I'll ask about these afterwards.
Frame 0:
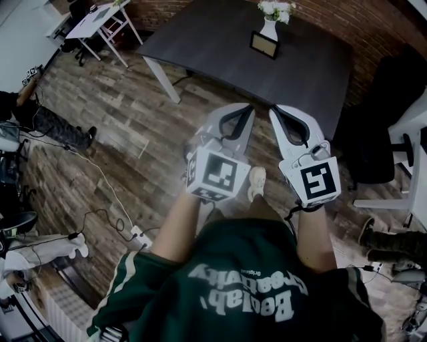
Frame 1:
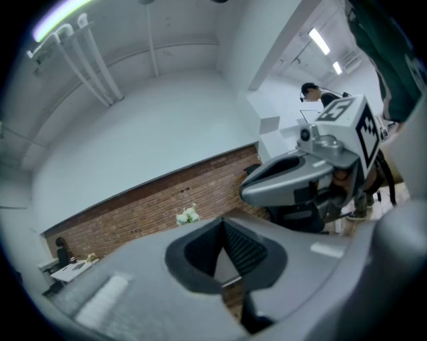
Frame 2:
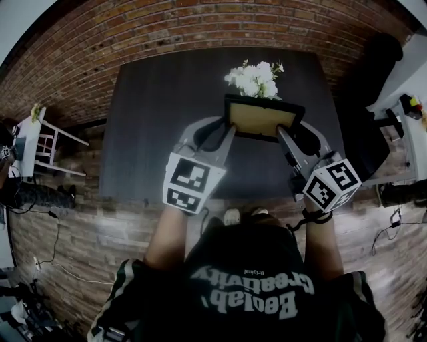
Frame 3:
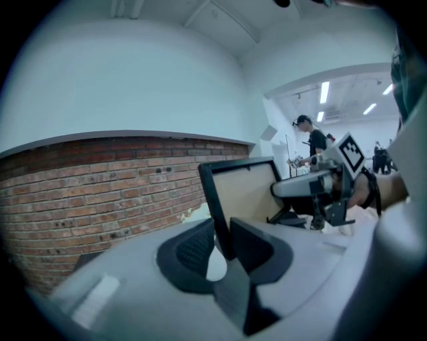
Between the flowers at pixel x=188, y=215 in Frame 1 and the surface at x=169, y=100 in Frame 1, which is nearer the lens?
The flowers at pixel x=188, y=215 in Frame 1
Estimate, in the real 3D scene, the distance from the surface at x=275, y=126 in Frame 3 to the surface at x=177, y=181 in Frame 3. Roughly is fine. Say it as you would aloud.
One hundred forty-five centimetres
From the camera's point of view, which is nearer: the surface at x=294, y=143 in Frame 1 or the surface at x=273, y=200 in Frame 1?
The surface at x=273, y=200 in Frame 1
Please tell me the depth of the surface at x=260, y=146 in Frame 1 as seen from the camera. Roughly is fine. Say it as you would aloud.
One hundred thirty-one centimetres
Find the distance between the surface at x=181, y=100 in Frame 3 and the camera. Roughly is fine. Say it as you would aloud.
Sixty-one centimetres
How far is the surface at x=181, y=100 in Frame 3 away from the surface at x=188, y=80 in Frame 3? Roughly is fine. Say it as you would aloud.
Twenty-four centimetres
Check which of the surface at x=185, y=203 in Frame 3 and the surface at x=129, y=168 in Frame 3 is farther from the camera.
The surface at x=185, y=203 in Frame 3
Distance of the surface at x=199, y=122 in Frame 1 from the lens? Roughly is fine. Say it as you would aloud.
One hundred sixteen centimetres
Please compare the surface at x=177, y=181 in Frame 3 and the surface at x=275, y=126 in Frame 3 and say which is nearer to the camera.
The surface at x=177, y=181 in Frame 3
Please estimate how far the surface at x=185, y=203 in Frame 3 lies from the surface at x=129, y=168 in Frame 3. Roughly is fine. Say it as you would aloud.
Forty-six centimetres
